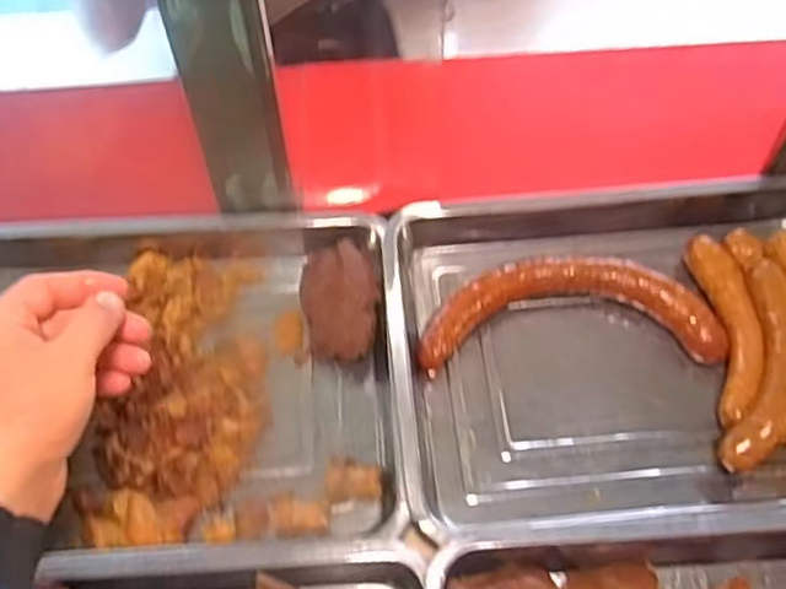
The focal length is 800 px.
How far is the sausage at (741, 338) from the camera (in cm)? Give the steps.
Opposite edges: (701, 234), (741, 418)
Real size ~ 14.7 cm
Size in pixels = sqrt((741 - 701)**2 + (418 - 234)**2) = 188 px
Depth = focal length * real size / size in pixels = 800 * 14.7 / 188 = 62.6 cm
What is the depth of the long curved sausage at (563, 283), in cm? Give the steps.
Opposite edges: (418, 343), (725, 329)
Real size ~ 24.5 cm
Size in pixels = sqrt((725 - 418)**2 + (343 - 329)**2) = 307 px
Depth = focal length * real size / size in pixels = 800 * 24.5 / 307 = 63.8 cm
